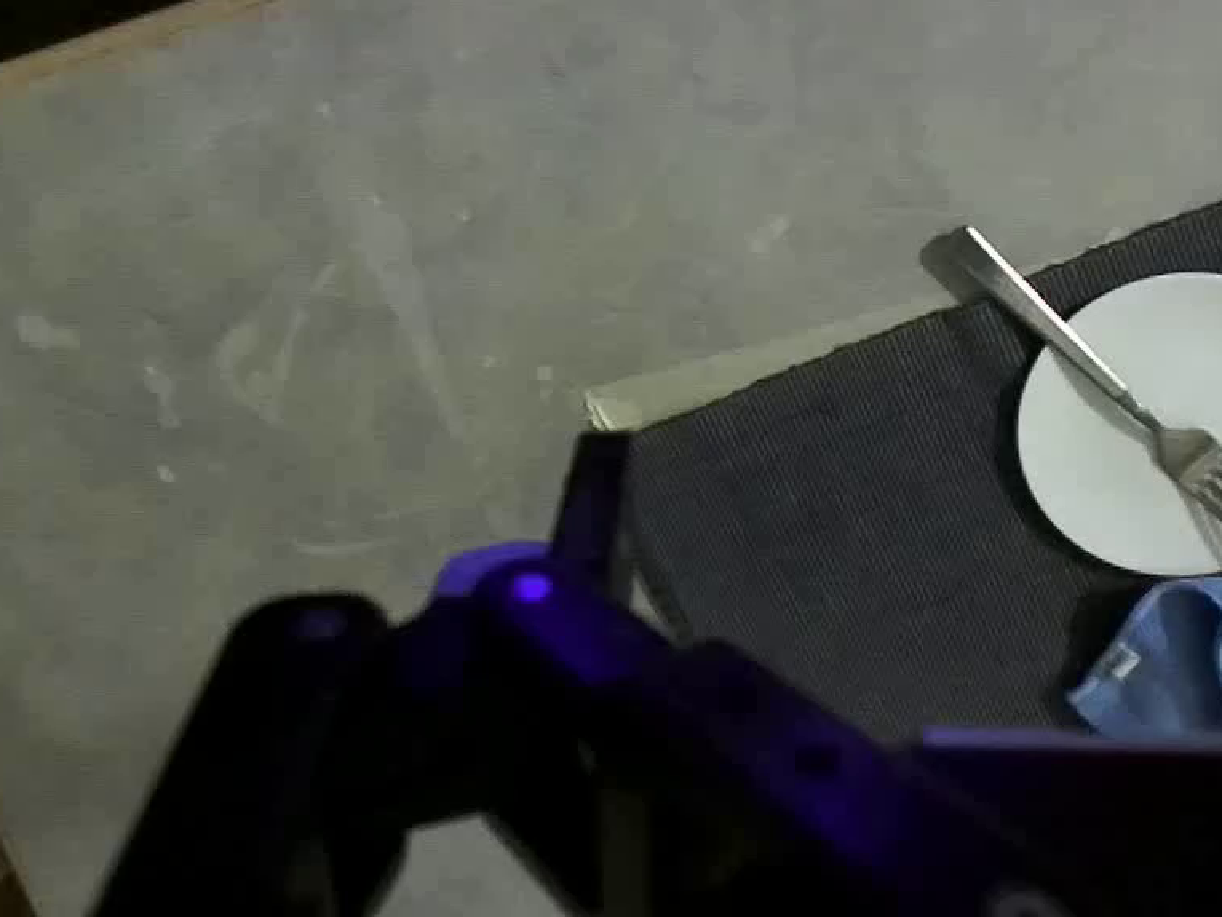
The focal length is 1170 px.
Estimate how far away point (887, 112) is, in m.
0.52
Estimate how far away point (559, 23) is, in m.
0.53
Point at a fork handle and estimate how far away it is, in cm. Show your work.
Pixel: (981, 259)
Edges: (954, 233), (1153, 432)
Span in the image = √((1153 − 954)² + (432 − 233)²) = 281 px
Actual span ≈ 12.6 cm
Depth = focal length × actual span ÷ span in the image = 1170 × 12.6 ÷ 281 = 52.5 cm
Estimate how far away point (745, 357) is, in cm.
55.7
